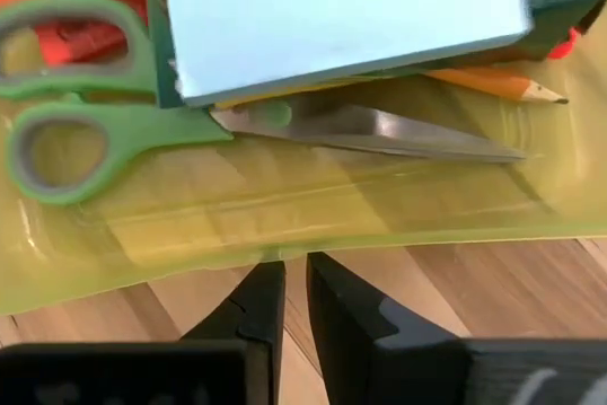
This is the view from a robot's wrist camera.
**What's the span of the pencil along its longest direction?
A) 0.8 in
B) 0.4 in
C) 1.6 in**
C

**Can you tell how far the pencil is from the camera?
A) 10.1 in
B) 15.1 in
C) 6.7 in
D) 4.5 in**
D

